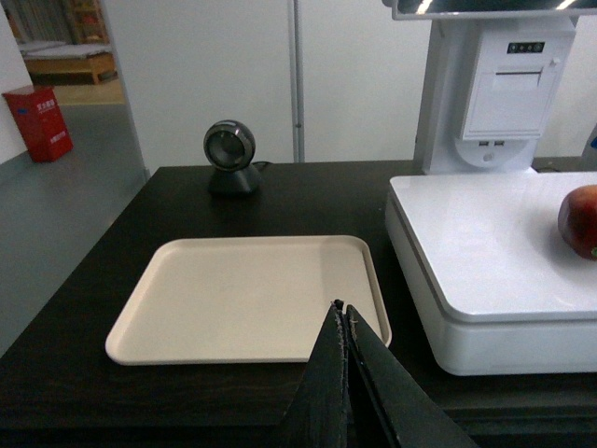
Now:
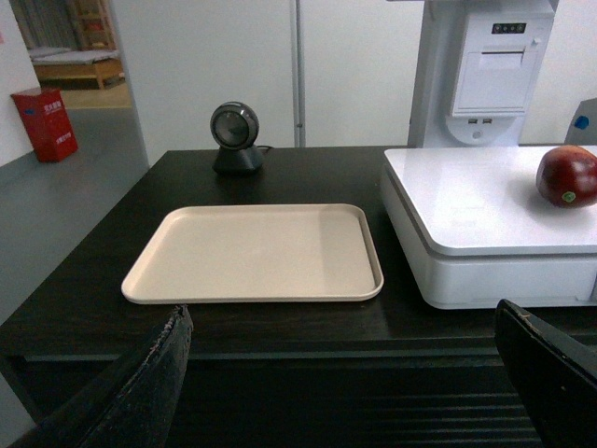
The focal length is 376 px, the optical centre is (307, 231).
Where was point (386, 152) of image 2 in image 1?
[391, 180]
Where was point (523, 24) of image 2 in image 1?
[542, 43]
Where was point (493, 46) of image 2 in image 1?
[509, 66]
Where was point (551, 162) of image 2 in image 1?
[577, 209]
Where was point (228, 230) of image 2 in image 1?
[222, 267]
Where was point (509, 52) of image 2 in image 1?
[525, 73]
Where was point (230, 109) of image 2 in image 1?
[225, 129]
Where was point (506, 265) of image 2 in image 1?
[529, 332]
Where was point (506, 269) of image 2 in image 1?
[528, 335]
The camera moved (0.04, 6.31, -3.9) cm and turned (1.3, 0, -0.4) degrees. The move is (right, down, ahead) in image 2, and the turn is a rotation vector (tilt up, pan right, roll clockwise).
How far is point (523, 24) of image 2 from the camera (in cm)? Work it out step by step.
Match in image 1: (542, 43)
Lens distortion: small
Without the rotation = (542, 43) rotated by (-1.3, 0, 0.4) degrees = (541, 55)
Disparity in y = 55 − 24 = 31 px
Pixels from centre = 55 − 231 = -176 px
Depth = (focal length × move down − pixels from centre × move ahead) / disparity = (376 × 6.31 − (-176) × (-3.9)) / 31 = (2372.56 − 686.4) / 31 = 1686.16 / 31 = 54.4 cm
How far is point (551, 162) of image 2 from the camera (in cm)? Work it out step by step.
Match in image 1: (577, 209)
Lens distortion: small
Without the rotation = (577, 209) rotated by (-1.3, 0, 0.4) degrees = (577, 219)
Disparity in y = 219 − 162 = 57 px
Pixels from centre = 219 − 231 = -12 px
Depth = (focal length × move down − pixels from centre × move ahead) / disparity = (376 × 6.31 − (-12) × (-3.9)) / 57 = (2372.56 − 46.8) / 57 = 2325.76 / 57 = 40.8 cm
